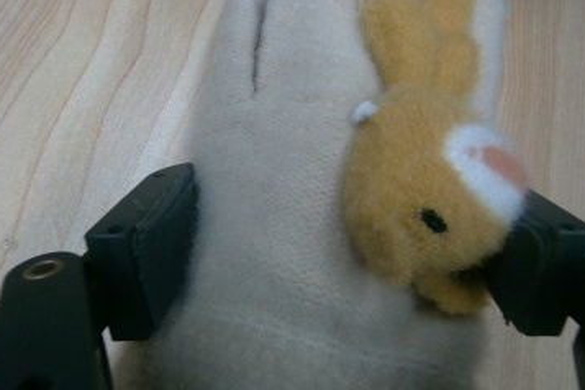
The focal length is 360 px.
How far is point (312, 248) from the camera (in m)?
0.069
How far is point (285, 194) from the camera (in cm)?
7.2
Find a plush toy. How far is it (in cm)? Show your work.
Location: (433, 184)
Edge pixels: (352, 144), (517, 161)
Size in pixels = √((517 − 352)² + (161 − 144)²) = 166 px
True size ≈ 2.9 cm
Depth = focal length × true size / size in pixels = 360 × 2.9 / 166 = 6.3 cm
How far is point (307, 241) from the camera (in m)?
0.069
